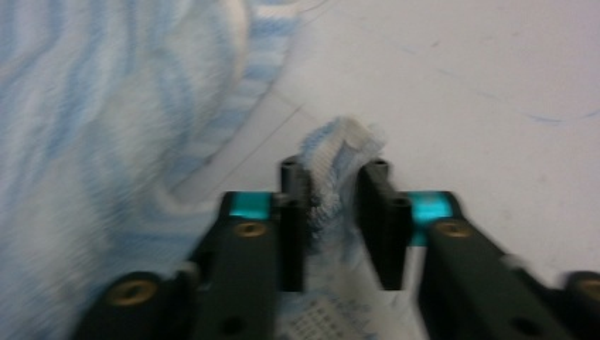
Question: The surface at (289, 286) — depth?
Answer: 0.078 m

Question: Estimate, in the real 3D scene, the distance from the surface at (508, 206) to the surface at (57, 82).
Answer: 0.184 m

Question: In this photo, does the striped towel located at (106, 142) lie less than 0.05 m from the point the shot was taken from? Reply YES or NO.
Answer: NO

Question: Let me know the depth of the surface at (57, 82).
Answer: 0.125 m

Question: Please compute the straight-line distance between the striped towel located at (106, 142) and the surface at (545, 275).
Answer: 0.150 m

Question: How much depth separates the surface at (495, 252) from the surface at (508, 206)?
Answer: 0.053 m

